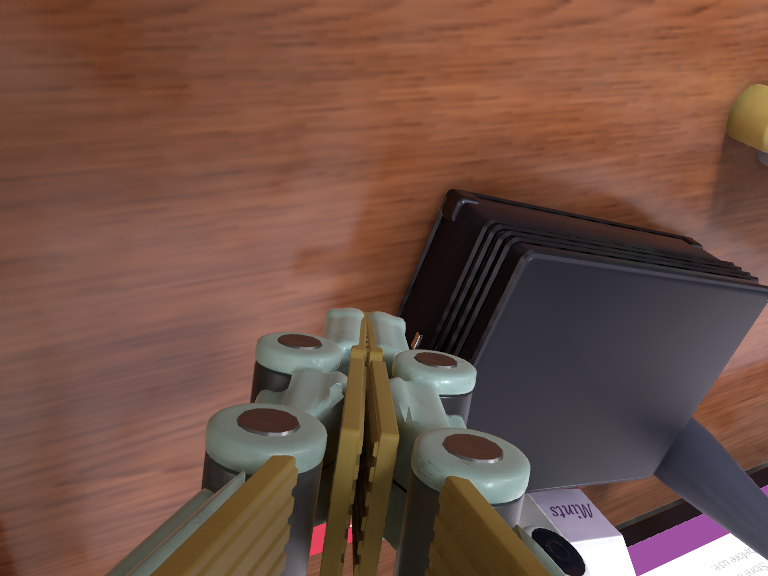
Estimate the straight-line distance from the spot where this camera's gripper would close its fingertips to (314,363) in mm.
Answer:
40

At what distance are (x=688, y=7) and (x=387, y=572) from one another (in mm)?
440

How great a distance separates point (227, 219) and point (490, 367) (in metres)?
0.145

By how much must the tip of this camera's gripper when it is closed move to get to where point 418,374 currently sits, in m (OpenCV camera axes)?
(0.015, -0.007, -0.035)

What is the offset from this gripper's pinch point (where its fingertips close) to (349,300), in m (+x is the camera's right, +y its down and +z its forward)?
(-0.011, -0.020, 0.176)

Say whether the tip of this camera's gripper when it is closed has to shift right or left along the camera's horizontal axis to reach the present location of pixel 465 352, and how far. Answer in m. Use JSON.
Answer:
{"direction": "right", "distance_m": 0.048}

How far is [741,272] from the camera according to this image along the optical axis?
44.0cm

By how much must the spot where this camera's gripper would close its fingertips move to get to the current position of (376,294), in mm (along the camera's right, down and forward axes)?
(3, -24, 183)

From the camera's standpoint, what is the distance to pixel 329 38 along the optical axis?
293mm

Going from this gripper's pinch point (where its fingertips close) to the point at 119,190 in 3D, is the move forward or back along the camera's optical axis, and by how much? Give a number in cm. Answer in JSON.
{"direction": "forward", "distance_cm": 8.8}

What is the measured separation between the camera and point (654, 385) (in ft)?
1.396

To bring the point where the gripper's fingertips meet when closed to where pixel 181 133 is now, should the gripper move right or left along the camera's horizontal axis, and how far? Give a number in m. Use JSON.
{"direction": "left", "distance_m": 0.076}

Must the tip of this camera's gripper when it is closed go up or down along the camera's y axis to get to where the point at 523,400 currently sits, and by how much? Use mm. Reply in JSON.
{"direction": "down", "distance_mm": 33}

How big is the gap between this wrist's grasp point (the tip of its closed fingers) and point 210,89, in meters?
0.150

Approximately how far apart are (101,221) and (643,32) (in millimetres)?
290

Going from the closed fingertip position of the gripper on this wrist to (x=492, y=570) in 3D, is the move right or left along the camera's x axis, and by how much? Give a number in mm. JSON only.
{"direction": "right", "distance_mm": 22}

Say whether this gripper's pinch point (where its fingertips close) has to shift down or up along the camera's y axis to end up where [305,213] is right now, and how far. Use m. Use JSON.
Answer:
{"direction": "up", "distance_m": 0.063}

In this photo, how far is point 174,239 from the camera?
0.309m

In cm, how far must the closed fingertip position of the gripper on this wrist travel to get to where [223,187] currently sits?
14.5

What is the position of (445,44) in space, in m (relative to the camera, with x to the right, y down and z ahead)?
(0.028, -0.112, 0.319)
